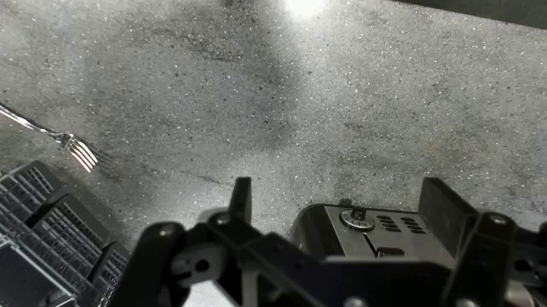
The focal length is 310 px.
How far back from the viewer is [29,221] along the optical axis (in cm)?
37.6

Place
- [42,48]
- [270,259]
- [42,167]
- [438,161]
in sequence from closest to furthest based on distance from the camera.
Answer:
1. [270,259]
2. [42,48]
3. [42,167]
4. [438,161]

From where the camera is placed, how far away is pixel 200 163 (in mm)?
454

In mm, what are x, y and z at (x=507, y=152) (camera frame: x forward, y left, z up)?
(497, -367, 3)

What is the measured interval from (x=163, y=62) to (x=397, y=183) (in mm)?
387

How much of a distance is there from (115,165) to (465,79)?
510 mm

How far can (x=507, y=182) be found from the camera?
0.520m

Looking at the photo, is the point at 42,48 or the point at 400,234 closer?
the point at 42,48

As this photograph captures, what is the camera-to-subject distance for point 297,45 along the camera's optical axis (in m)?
0.404

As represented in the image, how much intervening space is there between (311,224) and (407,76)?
0.812 ft

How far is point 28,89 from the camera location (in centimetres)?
39.3

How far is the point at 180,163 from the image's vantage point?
452mm

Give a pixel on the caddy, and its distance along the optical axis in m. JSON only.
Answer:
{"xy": [389, 251], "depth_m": 0.358}

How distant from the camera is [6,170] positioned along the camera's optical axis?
0.429 m

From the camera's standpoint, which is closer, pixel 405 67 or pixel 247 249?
pixel 247 249

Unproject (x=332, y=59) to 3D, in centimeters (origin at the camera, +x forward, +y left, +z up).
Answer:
(41.5, -7.5, 12.6)

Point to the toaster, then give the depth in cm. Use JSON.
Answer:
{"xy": [350, 241], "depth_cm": 40.9}

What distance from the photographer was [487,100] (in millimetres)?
460

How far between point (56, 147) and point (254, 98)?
0.908 feet
